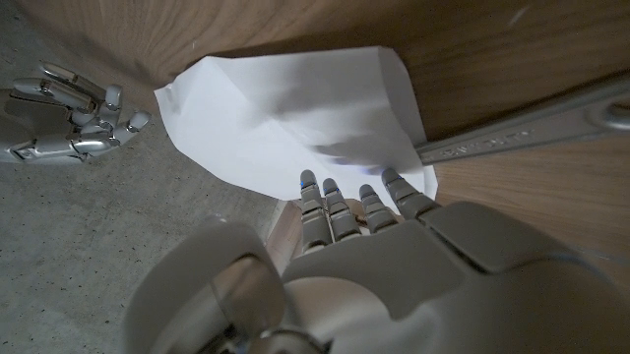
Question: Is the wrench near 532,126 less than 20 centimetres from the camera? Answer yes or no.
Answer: Yes.

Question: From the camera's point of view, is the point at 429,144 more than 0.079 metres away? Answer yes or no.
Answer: Yes.

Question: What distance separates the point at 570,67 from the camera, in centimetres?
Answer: The point at 570,67 sits about 7.4 centimetres away.

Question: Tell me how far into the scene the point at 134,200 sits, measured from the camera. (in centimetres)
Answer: 66.1 centimetres or so.

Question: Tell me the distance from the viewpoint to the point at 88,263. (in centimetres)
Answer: The depth is 61.4 centimetres.

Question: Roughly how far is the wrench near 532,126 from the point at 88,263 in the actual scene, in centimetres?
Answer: Best guess: 91.6 centimetres.

